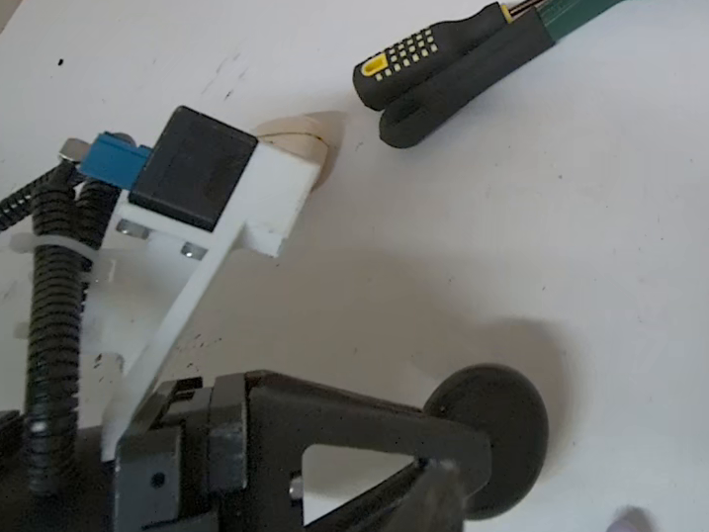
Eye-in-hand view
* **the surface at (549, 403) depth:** 279 millimeters
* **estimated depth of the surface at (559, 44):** 338 millimeters
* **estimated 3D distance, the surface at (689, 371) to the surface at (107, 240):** 202 millimeters
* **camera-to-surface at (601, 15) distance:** 327 millimeters
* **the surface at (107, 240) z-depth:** 238 millimeters
